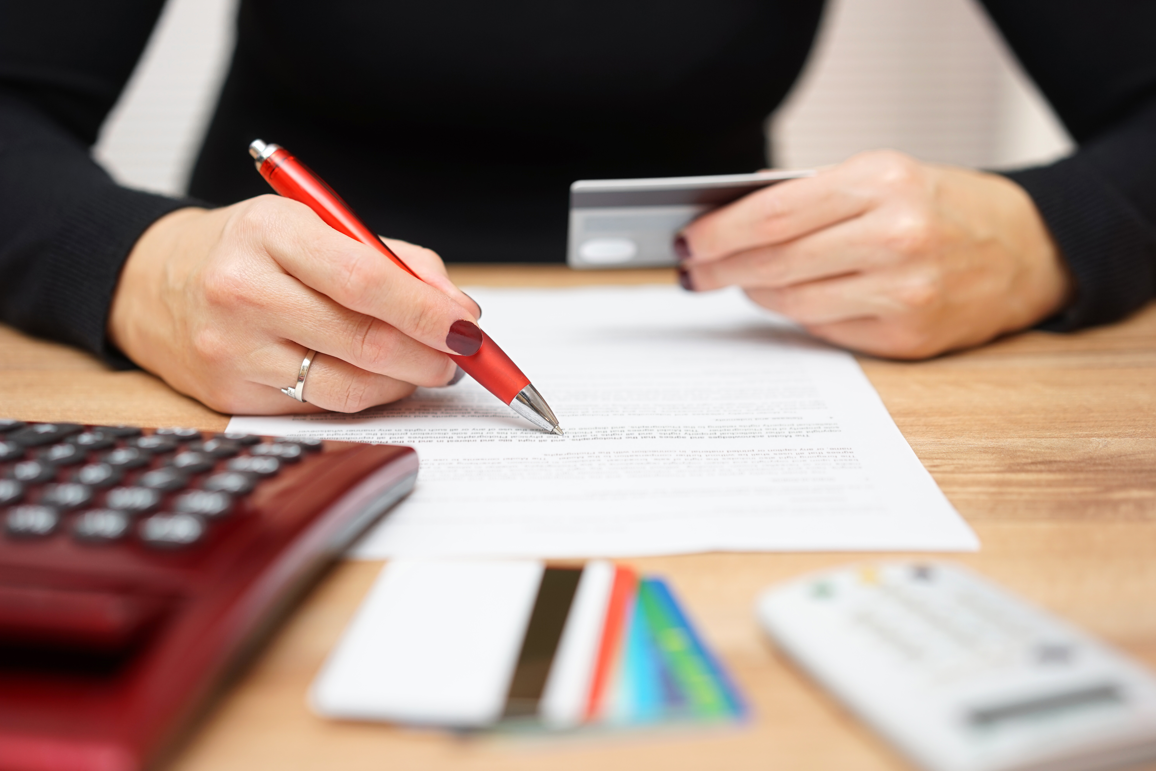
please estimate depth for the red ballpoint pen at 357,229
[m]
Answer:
0.38 m
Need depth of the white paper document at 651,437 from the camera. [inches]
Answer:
14 in
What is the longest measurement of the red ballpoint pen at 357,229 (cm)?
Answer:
14 cm
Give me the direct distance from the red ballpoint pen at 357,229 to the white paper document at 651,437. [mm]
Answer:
115 mm
